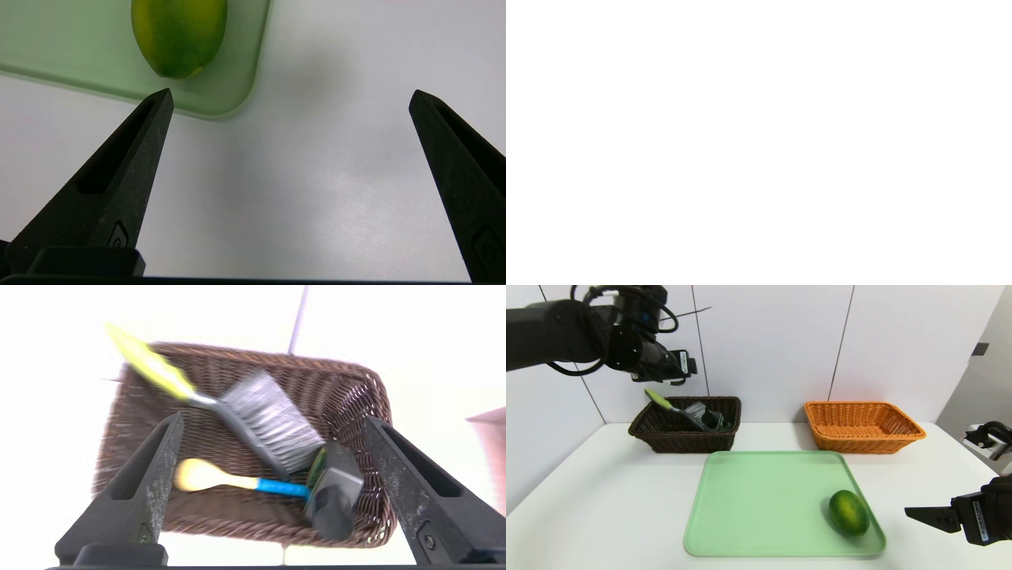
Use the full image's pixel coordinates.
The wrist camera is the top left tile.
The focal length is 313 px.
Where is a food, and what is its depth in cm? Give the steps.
Location: (178, 10)
Endpoints: (131, 8), (226, 18)
Size in pixels = √((226 - 131)² + (18 - 8)²) = 96 px
Real size ≈ 5.9 cm
Distance from the camera = focal length × real size / size in pixels = 313 × 5.9 / 96 = 19.2 cm
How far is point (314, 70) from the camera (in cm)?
24.1
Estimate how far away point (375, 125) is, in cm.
23.7
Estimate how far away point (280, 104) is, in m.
0.24
